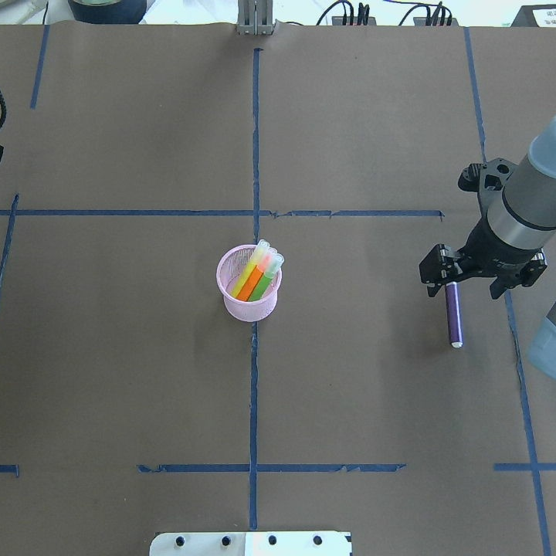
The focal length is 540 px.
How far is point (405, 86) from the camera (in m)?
0.989
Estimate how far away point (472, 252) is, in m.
0.660
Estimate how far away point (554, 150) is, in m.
0.497
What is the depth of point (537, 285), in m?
0.856
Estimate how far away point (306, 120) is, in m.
0.971
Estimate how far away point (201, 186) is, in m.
0.918
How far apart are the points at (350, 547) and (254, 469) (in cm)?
16.1
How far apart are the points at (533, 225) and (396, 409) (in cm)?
34.3
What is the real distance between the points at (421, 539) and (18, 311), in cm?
67.0
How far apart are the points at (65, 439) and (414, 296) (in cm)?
56.1
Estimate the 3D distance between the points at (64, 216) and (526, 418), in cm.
78.3
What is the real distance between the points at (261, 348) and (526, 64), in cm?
73.9
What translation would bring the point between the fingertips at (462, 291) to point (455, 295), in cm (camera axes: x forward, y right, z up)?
6.8, 1.5, -0.8
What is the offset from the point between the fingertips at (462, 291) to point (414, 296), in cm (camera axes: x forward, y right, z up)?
7.4, -4.8, -1.0
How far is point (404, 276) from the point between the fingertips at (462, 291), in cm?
10.8
